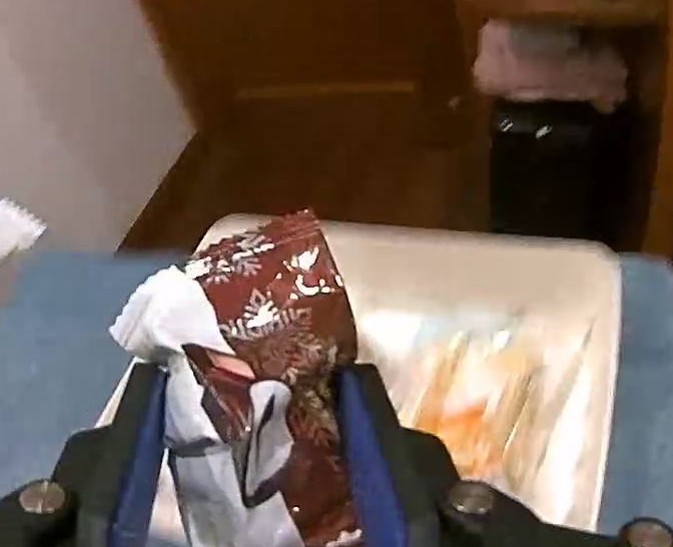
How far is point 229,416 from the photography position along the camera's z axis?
0.377 ft

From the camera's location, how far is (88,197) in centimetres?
142.9

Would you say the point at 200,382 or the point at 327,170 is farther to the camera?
the point at 327,170

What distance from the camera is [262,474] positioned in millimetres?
117

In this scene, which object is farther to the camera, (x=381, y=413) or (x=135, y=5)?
(x=135, y=5)

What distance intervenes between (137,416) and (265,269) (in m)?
0.040

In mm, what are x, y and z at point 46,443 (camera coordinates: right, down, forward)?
(-249, 155, 483)

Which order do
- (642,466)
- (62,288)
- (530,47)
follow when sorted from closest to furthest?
(642,466) → (62,288) → (530,47)

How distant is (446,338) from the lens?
18.00 inches

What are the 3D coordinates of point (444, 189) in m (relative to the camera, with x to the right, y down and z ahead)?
(0.276, -0.208, 1.539)

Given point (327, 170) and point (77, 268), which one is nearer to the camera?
point (77, 268)

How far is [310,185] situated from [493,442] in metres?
1.347

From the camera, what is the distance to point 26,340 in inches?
22.47

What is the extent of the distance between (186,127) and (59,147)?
0.547m

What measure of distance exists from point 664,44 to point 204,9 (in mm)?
1223

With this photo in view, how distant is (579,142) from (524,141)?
0.103 m

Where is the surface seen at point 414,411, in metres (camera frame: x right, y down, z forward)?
(0.054, 0.094, 0.412)

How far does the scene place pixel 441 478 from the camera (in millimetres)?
91

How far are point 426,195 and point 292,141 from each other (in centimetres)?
47.1

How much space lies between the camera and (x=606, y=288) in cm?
38.5

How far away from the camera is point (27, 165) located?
122.5 centimetres

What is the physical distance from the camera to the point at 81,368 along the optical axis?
0.534 m

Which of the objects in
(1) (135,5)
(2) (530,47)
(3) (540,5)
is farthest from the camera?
(1) (135,5)
